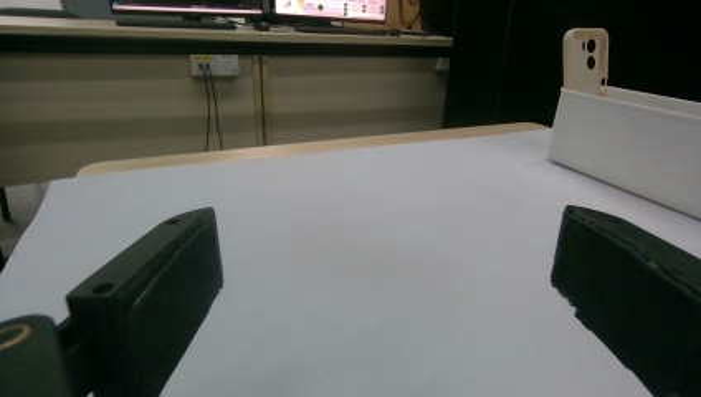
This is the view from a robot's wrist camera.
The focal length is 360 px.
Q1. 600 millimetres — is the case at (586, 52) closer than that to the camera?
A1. Yep.

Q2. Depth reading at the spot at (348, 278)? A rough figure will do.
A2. The spot at (348, 278) sits about 252 millimetres away.

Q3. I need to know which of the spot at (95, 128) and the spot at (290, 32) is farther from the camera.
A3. Farther: the spot at (290, 32)

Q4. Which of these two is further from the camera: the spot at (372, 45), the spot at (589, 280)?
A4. It would be the spot at (372, 45).

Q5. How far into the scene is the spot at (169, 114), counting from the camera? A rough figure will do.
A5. I'd estimate 1328 millimetres.

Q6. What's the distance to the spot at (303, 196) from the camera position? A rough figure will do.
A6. Roughly 355 millimetres.

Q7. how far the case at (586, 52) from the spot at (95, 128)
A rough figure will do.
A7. The distance is about 1429 millimetres.

